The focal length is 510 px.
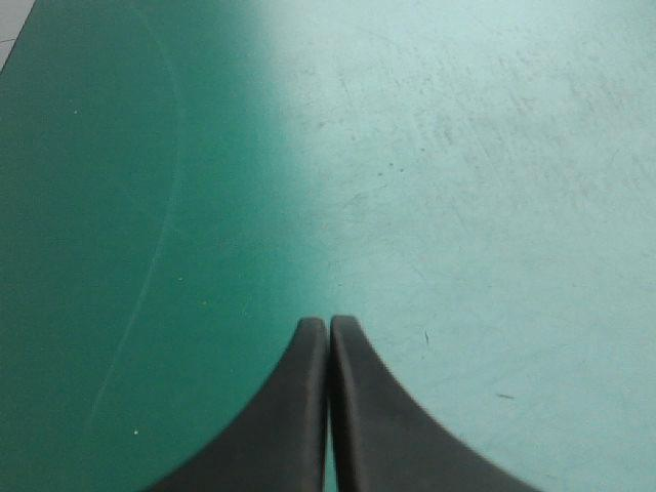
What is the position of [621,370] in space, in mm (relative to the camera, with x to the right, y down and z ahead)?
(163, 82, 281)

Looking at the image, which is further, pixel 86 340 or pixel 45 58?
pixel 45 58

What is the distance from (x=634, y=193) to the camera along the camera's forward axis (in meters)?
0.356

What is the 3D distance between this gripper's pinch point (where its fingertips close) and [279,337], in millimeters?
195

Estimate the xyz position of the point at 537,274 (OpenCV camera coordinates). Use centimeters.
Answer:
(13.5, 3.4, 32.2)

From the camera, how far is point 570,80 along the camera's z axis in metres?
0.436

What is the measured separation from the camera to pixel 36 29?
1.863ft

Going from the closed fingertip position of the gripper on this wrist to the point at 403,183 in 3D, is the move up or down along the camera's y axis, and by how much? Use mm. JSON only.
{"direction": "up", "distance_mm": 59}

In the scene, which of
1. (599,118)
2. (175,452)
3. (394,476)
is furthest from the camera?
(599,118)

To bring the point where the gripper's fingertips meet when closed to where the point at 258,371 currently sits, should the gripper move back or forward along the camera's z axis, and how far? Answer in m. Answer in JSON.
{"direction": "forward", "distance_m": 0.177}

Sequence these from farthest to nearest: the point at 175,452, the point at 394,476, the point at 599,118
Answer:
the point at 599,118, the point at 175,452, the point at 394,476

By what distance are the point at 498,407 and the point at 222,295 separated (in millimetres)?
177

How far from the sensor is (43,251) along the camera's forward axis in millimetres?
366

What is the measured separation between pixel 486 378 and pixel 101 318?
238 mm

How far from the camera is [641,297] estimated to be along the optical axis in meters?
0.307

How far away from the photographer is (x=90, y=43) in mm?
542

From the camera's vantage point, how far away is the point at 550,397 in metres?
0.275

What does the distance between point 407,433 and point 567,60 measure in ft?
1.533

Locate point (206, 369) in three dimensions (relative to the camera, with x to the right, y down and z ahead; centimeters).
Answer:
(-6.9, 8.8, 30.0)

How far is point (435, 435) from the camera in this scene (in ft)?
0.233

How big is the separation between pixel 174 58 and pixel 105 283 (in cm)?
26.4

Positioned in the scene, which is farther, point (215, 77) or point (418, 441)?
point (215, 77)

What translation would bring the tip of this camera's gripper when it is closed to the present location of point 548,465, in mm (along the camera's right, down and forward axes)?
(110, 91, 135)

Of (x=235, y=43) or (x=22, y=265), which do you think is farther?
(x=235, y=43)

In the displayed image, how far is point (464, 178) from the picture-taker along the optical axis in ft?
1.231

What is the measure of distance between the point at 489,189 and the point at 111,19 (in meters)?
0.456

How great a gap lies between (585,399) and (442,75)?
292 mm
